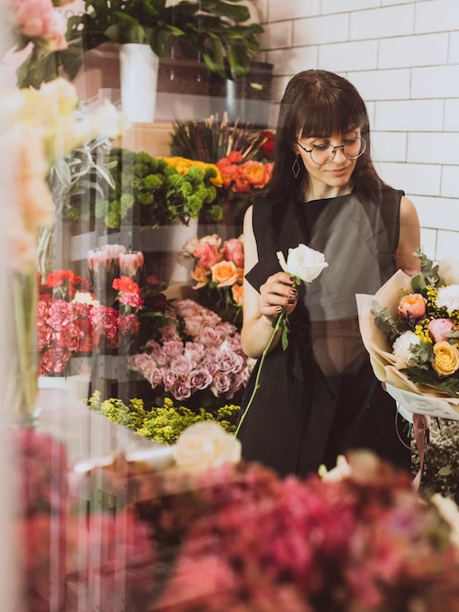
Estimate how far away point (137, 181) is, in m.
1.011
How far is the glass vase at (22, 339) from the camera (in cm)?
97.1
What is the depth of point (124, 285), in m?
1.032
